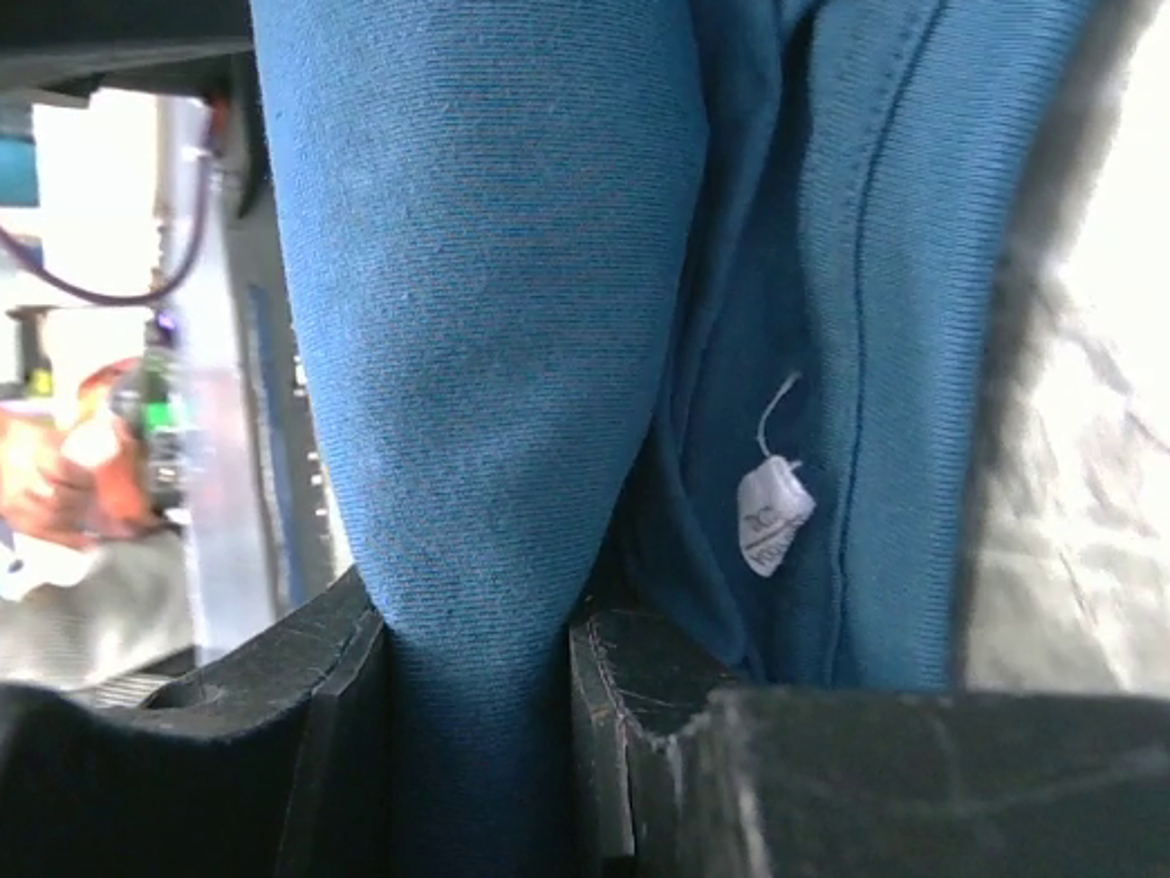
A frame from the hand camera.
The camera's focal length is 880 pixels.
### Centring the small white label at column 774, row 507 horizontally in the frame: does it need to travel right or left?
A) right
B) left
B

### The small white label wider than 2.1cm?
A) No
B) Yes
A

### For the small white label at column 774, row 507 to reach the location of the cloth at column 630, row 160, what distances along the camera's left/right, up/down and forward/back are needed?
A) left by 2.3cm, then down by 4.2cm, then back by 2.4cm
B) right by 2.3cm, then down by 4.2cm, then back by 2.4cm
C) left by 2.3cm, then up by 4.2cm, then back by 2.4cm
D) right by 2.3cm, then up by 4.2cm, then back by 2.4cm
C

